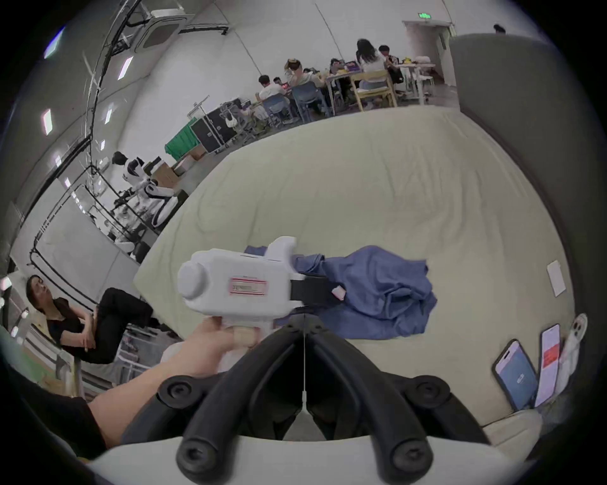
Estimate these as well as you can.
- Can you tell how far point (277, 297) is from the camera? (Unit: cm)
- That's 18.5 cm.
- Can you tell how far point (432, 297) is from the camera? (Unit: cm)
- That's 25.0 cm.
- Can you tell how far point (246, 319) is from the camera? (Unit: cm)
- That's 17.4 cm.
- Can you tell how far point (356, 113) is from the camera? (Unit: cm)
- That's 98.8 cm.
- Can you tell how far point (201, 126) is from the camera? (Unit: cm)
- That's 397.4 cm.
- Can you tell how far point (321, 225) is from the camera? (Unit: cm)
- That's 46.6 cm.
